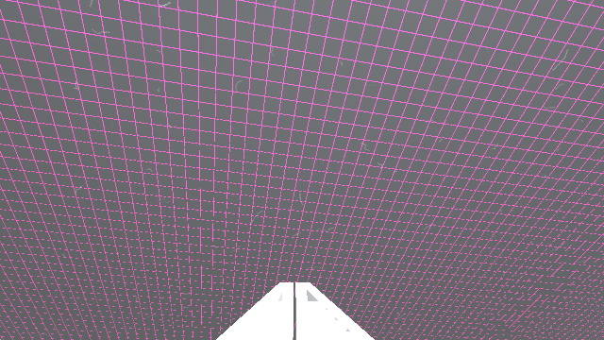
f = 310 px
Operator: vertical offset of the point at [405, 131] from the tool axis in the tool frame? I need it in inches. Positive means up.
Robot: +2.0
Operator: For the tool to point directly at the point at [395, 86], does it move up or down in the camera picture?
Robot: up
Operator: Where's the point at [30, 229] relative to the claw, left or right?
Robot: left
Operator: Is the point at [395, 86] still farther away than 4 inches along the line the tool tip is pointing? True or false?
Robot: True
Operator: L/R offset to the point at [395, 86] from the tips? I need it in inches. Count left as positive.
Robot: -3.0
